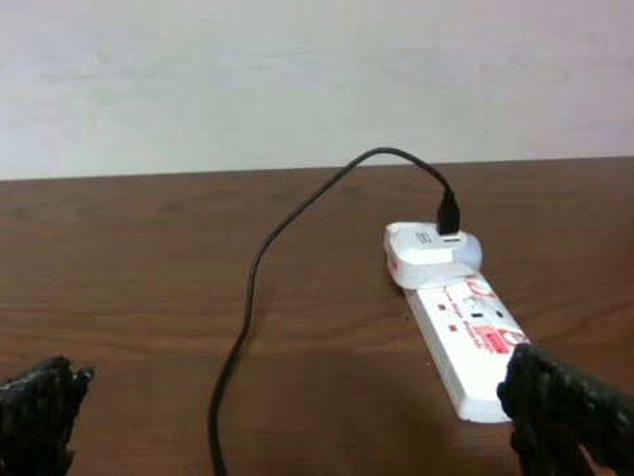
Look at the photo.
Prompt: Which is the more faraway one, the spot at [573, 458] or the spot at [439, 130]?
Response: The spot at [439, 130].

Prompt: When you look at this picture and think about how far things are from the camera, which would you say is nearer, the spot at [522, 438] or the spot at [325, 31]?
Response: The spot at [522, 438].

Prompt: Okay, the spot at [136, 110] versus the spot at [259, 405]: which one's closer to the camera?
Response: The spot at [259, 405].

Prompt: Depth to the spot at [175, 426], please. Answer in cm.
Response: Around 26 centimeters.

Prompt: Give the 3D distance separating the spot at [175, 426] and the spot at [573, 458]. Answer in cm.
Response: Around 24 centimeters.

